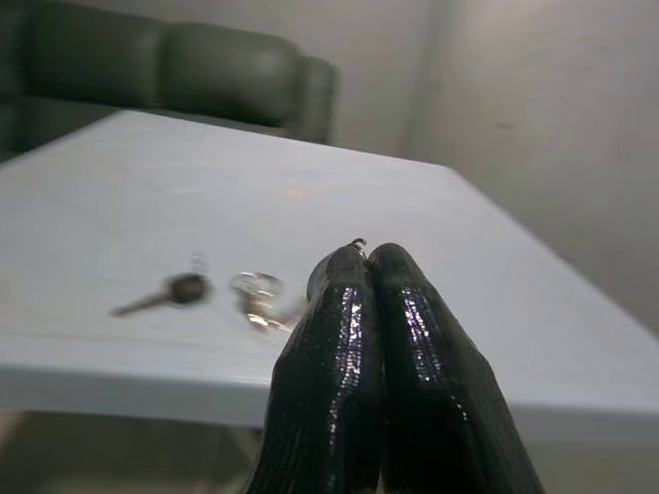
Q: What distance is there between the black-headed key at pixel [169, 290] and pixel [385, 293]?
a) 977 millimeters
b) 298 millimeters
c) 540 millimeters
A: b
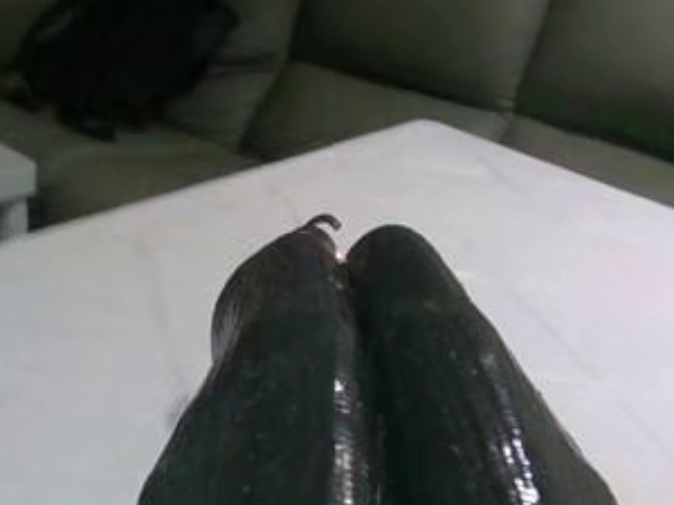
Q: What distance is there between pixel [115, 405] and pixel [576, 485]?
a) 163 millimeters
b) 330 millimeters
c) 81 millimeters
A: b
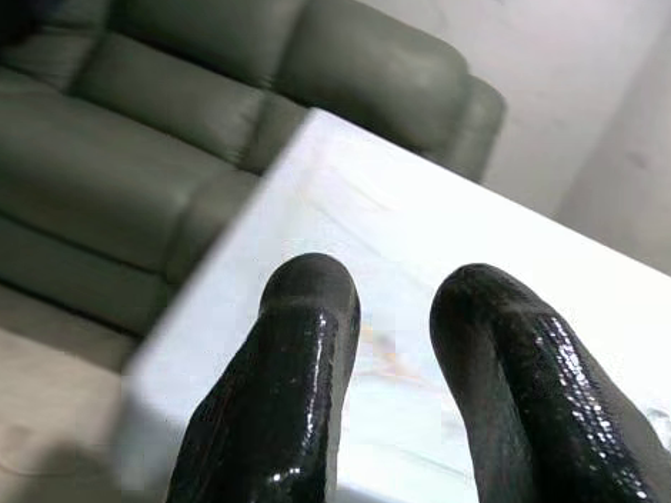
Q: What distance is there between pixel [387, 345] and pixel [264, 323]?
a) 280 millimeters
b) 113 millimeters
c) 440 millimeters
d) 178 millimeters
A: a
